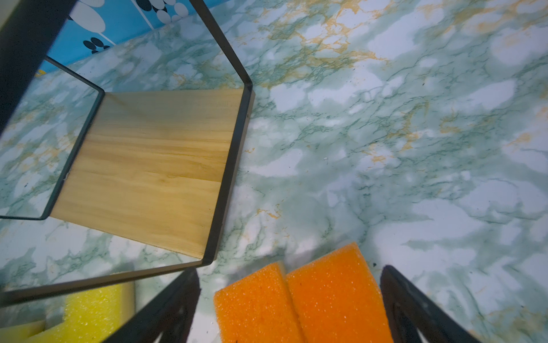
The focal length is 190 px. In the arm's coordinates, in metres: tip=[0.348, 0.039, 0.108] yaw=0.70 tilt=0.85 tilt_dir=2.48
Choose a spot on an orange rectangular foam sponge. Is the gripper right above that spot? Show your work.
Orange rectangular foam sponge: pixel (254, 306)
Spot straight below the gripper: (308, 261)
Gap right in the picture ~ -0.049 m
Gap up in the picture ~ -0.033 m
Picture right, in the arm's axes = (cos(yaw), sin(yaw)) = (cos(0.70), sin(0.70)) = (0.765, 0.644)
Picture up, in the arm's axes = (-sin(yaw), cos(yaw)) = (-0.644, 0.765)
Move = gap right * picture right + gap up * picture up = -0.049 * (0.765, 0.644) + (-0.033) * (-0.644, 0.765) = (-0.016, -0.057) m
New position = tip + move = (0.348, 0.039) + (-0.016, -0.057) = (0.332, -0.018) m
Distance to move = sqrt((-0.016)**2 + (-0.057)**2) = 0.059 m
Lined up (within 0.02 m)? 0.059 >= 0.02, so no
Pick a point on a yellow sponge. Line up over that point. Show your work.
Yellow sponge: pixel (100, 310)
Spot straight below the gripper: (308, 261)
Gap right in the picture ~ -0.226 m
Gap up in the picture ~ -0.045 m
Picture right, in the arm's axes = (cos(yaw), sin(yaw)) = (cos(0.70), sin(0.70)) = (0.765, 0.644)
Picture up, in the arm's axes = (-sin(yaw), cos(yaw)) = (-0.644, 0.765)
Move = gap right * picture right + gap up * picture up = -0.226 * (0.765, 0.644) + (-0.045) * (-0.644, 0.765) = (-0.144, -0.180) m
New position = tip + move = (0.348, 0.039) + (-0.144, -0.180) = (0.204, -0.141) m
Distance to move = sqrt((-0.144)**2 + (-0.180)**2) = 0.231 m
Lined up to begin with (within 0.02 m)? 0.231 >= 0.02, so no
